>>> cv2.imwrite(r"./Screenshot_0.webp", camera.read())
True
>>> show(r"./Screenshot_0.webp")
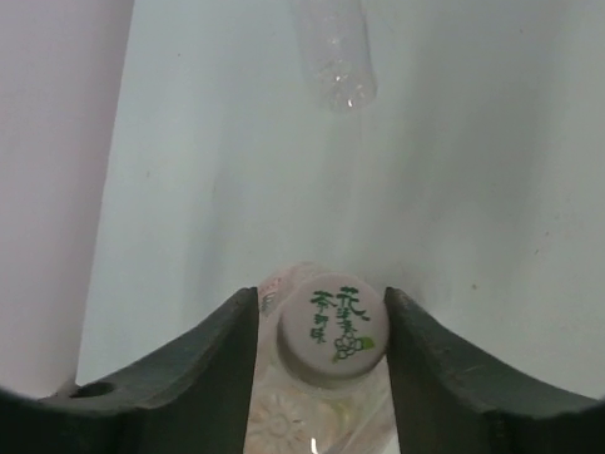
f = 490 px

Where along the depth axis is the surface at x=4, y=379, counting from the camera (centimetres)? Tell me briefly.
Depth: 72.3 centimetres.
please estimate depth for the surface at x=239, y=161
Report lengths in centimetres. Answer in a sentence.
The depth is 59.1 centimetres.
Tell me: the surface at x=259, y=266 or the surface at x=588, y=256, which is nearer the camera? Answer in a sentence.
The nearer one is the surface at x=588, y=256.
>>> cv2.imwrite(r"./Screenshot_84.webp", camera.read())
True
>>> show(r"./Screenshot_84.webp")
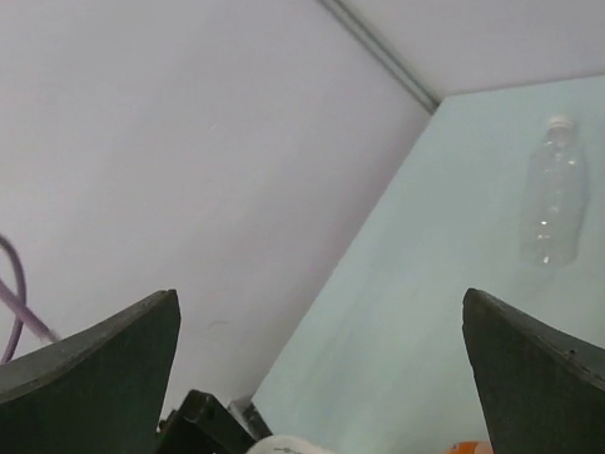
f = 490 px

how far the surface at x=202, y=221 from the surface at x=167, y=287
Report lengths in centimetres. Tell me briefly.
roughly 13.3 centimetres
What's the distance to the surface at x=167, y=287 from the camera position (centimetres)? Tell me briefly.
87.8 centimetres, roughly.
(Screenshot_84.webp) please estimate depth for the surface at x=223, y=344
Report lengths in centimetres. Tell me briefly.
93.2 centimetres from the camera.
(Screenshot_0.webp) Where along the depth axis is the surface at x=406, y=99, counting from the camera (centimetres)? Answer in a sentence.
That's 46.5 centimetres.
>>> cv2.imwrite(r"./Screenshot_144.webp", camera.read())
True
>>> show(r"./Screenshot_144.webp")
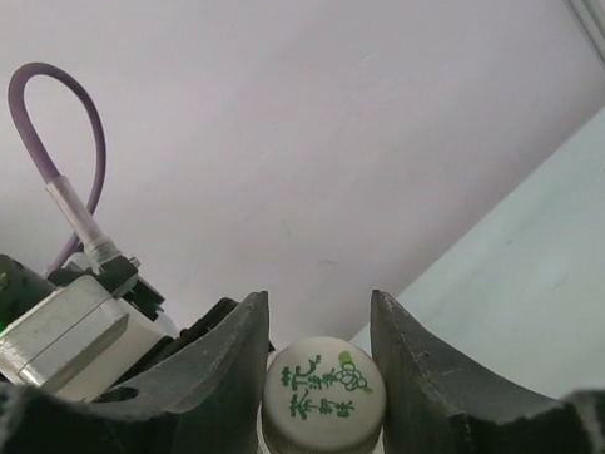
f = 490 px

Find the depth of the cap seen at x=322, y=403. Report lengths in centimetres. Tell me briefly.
Approximately 10.5 centimetres.
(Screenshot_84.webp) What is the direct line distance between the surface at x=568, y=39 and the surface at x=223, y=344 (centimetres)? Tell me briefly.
Close to 75.6 centimetres.
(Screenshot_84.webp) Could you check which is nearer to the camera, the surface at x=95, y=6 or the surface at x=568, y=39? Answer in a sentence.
The surface at x=568, y=39 is closest.
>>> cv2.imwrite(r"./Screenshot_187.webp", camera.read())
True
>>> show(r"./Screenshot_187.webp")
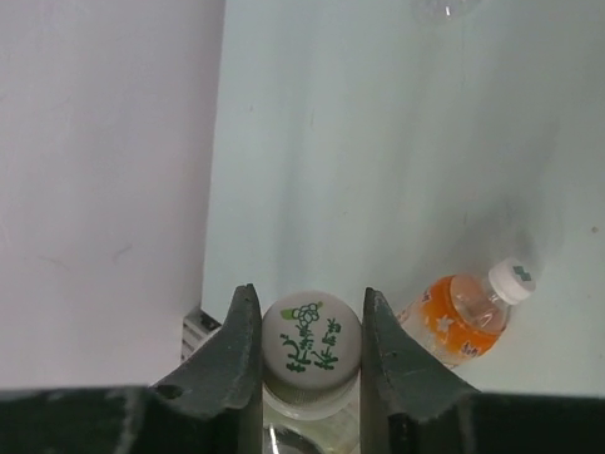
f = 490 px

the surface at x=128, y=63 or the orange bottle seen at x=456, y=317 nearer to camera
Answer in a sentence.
The nearer one is the orange bottle seen at x=456, y=317.
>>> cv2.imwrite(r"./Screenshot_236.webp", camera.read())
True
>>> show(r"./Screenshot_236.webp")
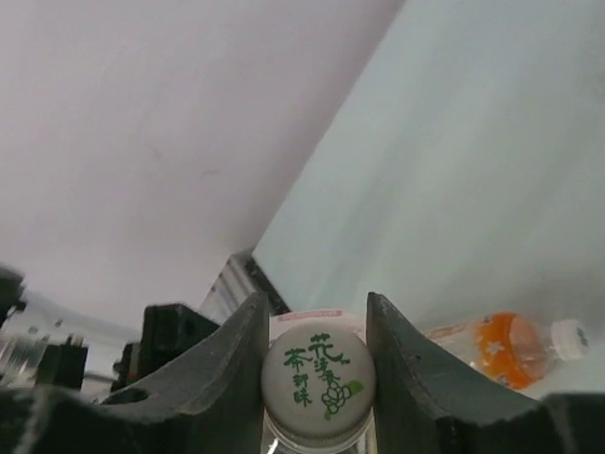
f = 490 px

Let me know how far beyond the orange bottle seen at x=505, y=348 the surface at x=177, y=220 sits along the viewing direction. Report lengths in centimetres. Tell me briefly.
Something like 47.7 centimetres.
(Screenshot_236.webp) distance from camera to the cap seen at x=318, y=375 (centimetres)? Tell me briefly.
Depth: 12.9 centimetres.
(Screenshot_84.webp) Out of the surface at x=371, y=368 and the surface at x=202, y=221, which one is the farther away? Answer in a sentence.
The surface at x=202, y=221 is farther.
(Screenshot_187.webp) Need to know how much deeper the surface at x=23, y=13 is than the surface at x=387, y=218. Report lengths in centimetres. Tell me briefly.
16.8 centimetres farther.
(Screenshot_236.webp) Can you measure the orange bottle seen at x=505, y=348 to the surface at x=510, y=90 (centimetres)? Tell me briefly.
Straight line: 31.5 centimetres.
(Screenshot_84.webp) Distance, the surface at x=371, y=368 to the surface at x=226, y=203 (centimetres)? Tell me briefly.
39.5 centimetres
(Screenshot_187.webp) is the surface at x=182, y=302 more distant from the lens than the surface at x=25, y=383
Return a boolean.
true
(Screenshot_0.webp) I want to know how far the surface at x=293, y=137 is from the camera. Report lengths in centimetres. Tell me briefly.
54.4 centimetres, roughly.
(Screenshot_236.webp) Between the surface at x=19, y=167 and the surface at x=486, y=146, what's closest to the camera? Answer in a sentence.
The surface at x=486, y=146 is in front.
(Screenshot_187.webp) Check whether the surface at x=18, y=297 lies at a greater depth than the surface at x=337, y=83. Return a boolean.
true
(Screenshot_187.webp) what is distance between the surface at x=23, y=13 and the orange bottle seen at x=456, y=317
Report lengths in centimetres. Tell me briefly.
Approximately 65.4 centimetres.
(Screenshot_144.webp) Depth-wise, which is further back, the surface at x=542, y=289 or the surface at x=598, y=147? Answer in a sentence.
I'd go with the surface at x=598, y=147.
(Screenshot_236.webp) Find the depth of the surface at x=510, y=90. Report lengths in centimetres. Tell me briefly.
Close to 55.4 centimetres.
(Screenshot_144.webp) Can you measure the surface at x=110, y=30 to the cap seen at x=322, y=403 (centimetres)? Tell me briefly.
Looks like 76.4 centimetres.
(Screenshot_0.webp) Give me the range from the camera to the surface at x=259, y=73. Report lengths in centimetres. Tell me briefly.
Somewhere near 58.8 centimetres.
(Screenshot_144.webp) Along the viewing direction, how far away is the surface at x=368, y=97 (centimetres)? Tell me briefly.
Looks like 81.3 centimetres.
